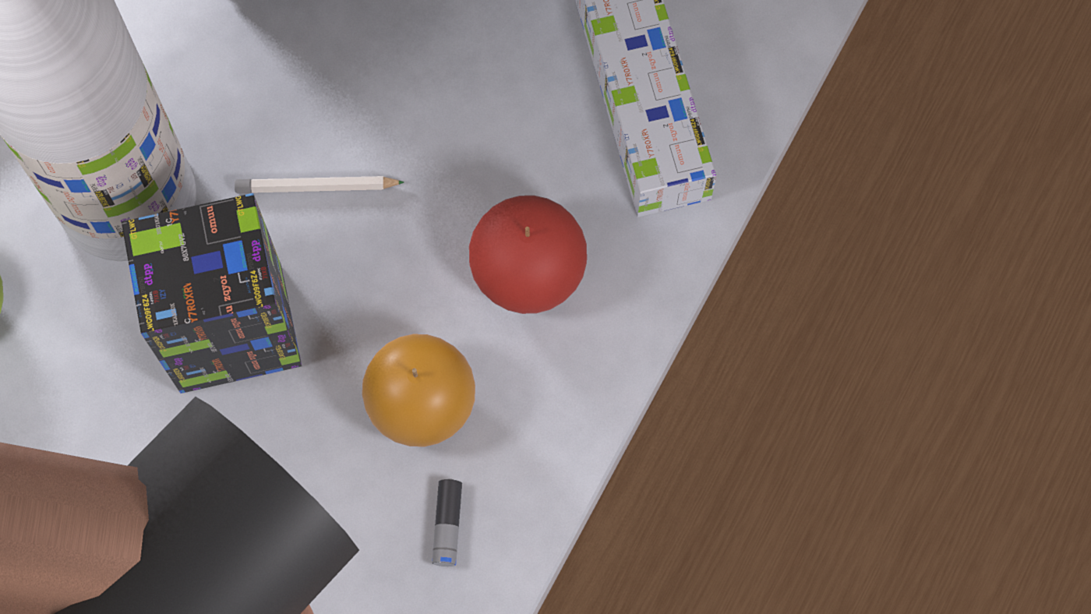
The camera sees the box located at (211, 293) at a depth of 40.9 inches.
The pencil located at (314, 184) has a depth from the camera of 46.5 inches.
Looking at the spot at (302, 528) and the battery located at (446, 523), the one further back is the battery located at (446, 523).
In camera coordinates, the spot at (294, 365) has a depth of 45.1 inches.
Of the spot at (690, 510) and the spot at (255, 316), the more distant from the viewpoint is the spot at (690, 510).
